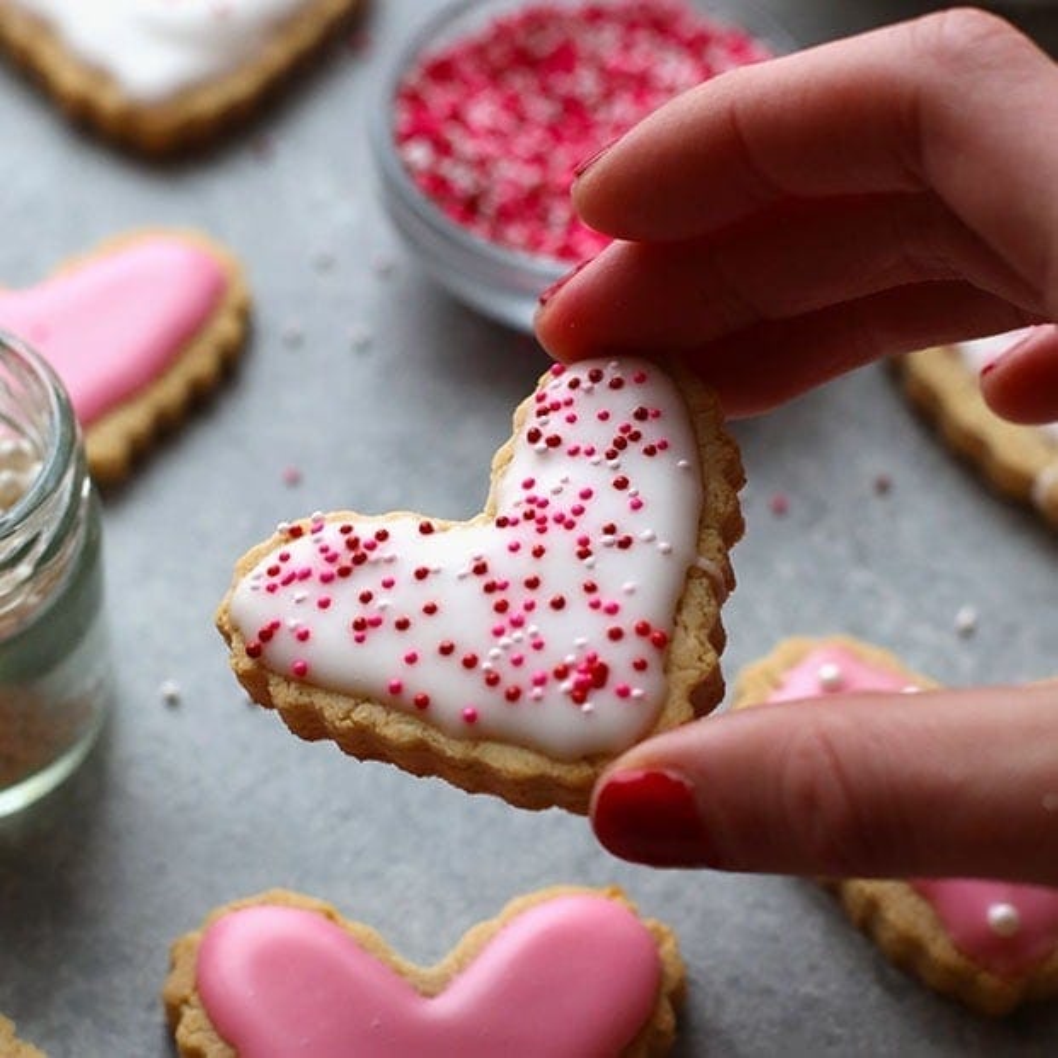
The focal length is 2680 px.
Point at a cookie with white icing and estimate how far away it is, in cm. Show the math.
Pixel: (515, 600)
Opposite edges: (280, 713), (740, 483)
Apparent span = √((740 − 280)² + (713 − 483)²) = 514 px
True span ≈ 5.9 cm
Depth = focal length × true span / apparent span = 2680 × 5.9 / 514 = 30.8 cm
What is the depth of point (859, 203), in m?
0.337
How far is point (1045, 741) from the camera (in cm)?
27.6
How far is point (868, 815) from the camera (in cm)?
28.0
